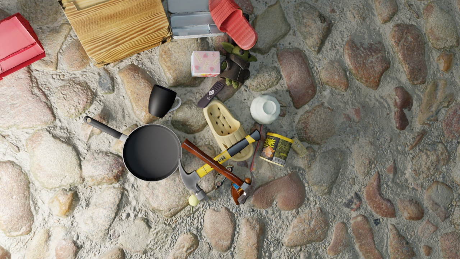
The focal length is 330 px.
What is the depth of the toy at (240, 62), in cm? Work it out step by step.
Edges: (236, 44), (236, 88)
Actual size ≈ 16.0 cm
Apparent size = 88 - 44 = 44 px
Distance from the camera = focal length × actual size / apparent size = 330 × 16.0 / 44 = 120.0 cm
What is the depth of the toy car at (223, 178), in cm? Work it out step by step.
Edges: (232, 165), (214, 189)
Actual size ≈ 11.1 cm
Apparent size = √((232 - 214)² + (189 - 165)²) = 30 px
Distance from the camera = focal length × actual size / apparent size = 330 × 11.1 / 30 = 122.1 cm
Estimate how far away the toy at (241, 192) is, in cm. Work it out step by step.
Edges: (249, 178), (236, 204)
Actual size ≈ 11.1 cm
Apparent size = √((249 - 236)² + (204 - 178)²) = 29 px
Distance from the camera = focal length × actual size / apparent size = 330 × 11.1 / 29 = 126.3 cm
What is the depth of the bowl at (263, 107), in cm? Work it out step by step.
Edges: (249, 109), (280, 109)
Actual size ≈ 11.5 cm
Apparent size = 280 - 249 = 31 px
Distance from the camera = focal length × actual size / apparent size = 330 × 11.5 / 31 = 122.4 cm
